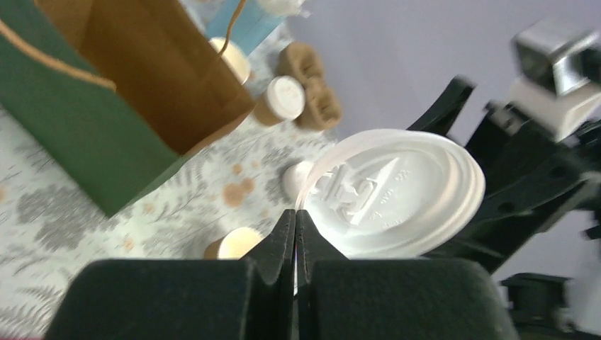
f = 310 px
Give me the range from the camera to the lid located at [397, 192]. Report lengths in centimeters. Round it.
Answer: 16 centimeters, roughly.
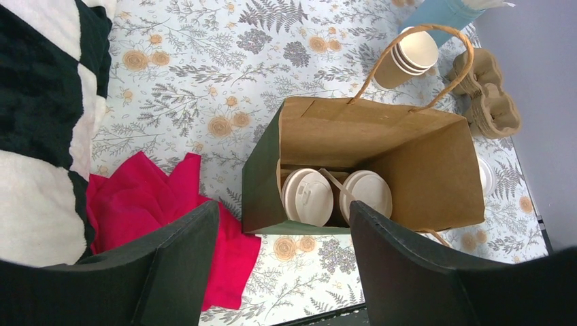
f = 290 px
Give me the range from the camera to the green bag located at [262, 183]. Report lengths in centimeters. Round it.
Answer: 30 centimeters, roughly.
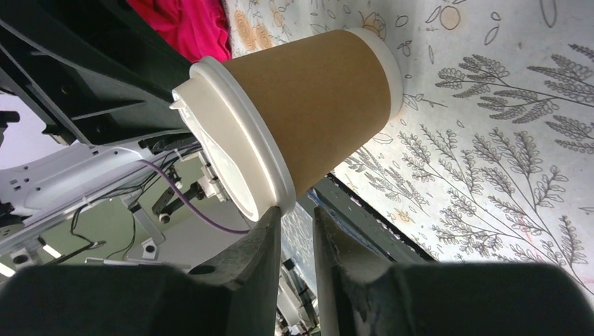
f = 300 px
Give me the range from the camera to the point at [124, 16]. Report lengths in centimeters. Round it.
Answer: 18 centimeters, roughly.
